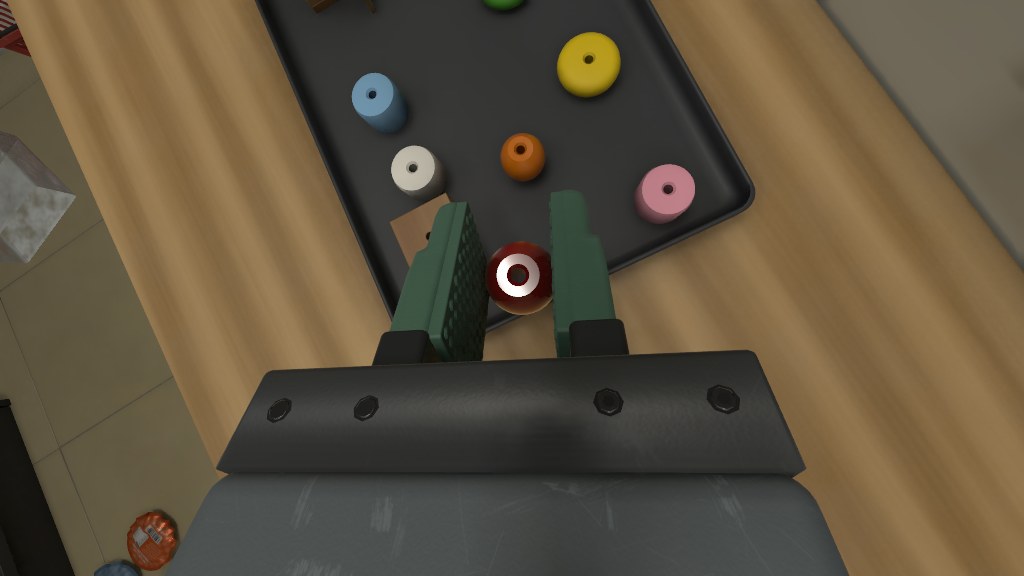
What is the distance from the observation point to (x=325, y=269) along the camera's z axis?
9.94 inches

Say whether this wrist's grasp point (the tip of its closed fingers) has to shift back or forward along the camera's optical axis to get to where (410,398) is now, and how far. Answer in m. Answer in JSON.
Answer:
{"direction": "back", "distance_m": 0.063}

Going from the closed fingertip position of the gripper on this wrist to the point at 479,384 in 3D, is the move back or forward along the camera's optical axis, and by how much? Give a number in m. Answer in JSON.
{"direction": "back", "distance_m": 0.063}

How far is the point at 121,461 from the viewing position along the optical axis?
3.926 feet

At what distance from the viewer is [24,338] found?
1274mm

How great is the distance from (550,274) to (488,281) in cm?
2.2

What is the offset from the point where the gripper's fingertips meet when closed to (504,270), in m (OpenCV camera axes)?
(-0.004, 0.011, -0.006)

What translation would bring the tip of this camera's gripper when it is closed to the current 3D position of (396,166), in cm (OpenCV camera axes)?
(-7.0, -5.5, 8.8)

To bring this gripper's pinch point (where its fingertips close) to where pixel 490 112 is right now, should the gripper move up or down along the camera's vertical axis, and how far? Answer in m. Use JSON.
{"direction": "up", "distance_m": 0.096}

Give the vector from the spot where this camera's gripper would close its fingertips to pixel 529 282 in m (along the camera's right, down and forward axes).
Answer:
(0.004, 0.015, -0.008)

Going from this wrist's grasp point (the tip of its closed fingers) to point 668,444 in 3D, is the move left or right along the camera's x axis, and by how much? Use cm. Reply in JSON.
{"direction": "right", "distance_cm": 2.2}

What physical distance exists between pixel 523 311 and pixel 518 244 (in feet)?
0.077

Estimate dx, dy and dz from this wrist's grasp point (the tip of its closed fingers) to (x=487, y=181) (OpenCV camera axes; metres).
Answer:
(-0.017, -0.051, 0.105)

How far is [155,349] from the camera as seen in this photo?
47.15 inches

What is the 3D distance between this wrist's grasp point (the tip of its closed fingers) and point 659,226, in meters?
0.125

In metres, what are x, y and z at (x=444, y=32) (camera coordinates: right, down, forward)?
(-0.045, -0.169, 0.244)

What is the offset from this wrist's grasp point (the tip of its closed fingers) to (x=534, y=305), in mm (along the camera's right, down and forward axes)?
(6, 23, -3)

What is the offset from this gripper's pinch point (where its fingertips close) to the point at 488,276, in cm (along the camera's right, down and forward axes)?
(-1.0, 1.3, -0.2)

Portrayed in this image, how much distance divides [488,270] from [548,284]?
0.071ft

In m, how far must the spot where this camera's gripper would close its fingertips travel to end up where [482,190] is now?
0.116
